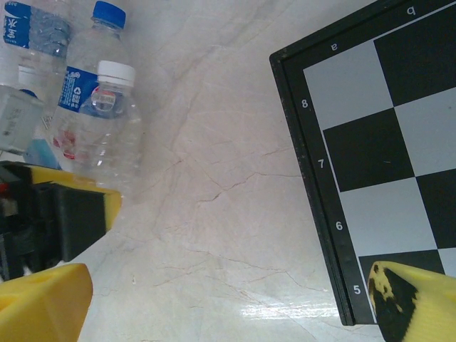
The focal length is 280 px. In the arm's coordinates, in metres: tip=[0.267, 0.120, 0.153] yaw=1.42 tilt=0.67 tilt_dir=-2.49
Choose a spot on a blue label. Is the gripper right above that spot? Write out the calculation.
Blue label: pixel (80, 85)
Going straight down, the gripper lands at: (320, 213)
Offset right in the picture ≈ -0.211 m
Offset up in the picture ≈ 0.120 m
Picture right, in the arm's axes = (cos(yaw), sin(yaw)) = (cos(1.42), sin(1.42)) = (0.150, 0.989)
Picture up, in the arm's axes = (-sin(yaw), cos(yaw)) = (-0.989, 0.150)
Move = offset right × picture right + offset up × picture up = -0.211 × (0.150, 0.989) + 0.120 × (-0.989, 0.150) = (-0.150, -0.191) m
Target = tip + move = (0.267, 0.120) + (-0.150, -0.191) = (0.117, -0.071) m
Distance to move = √((-0.150)² + (-0.191)²) = 0.243 m
Lined up (within 0.02 m)? 0.243 ≥ 0.02, so no
